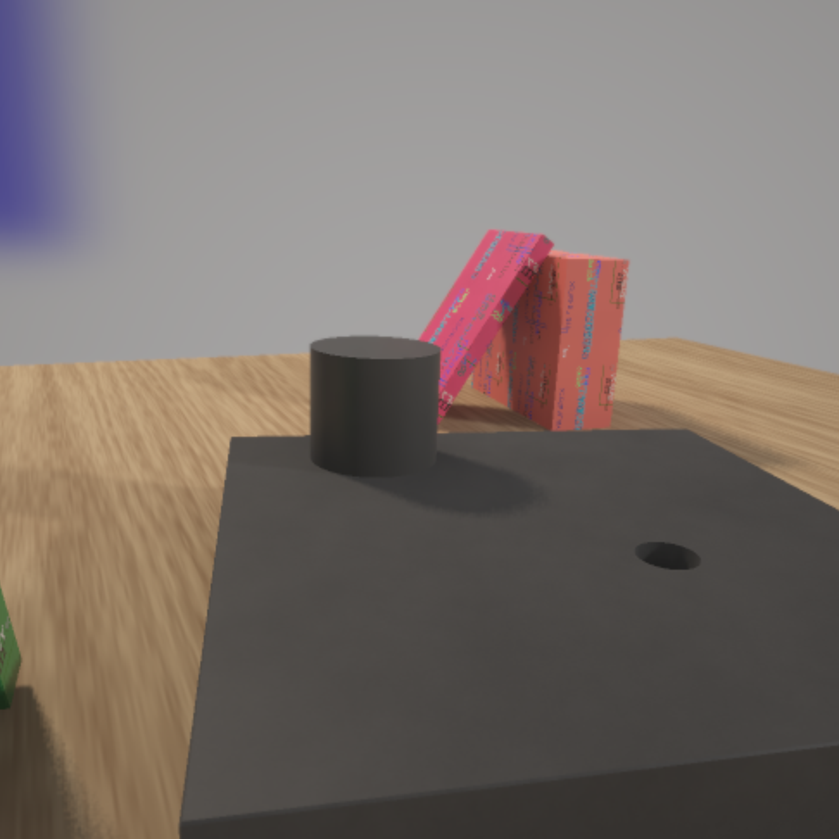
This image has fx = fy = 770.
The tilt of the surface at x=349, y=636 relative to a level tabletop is 0°.
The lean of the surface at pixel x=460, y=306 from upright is 33°.
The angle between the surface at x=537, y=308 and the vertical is 0°.
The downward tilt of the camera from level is 15°.
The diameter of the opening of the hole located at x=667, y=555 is 2 cm.
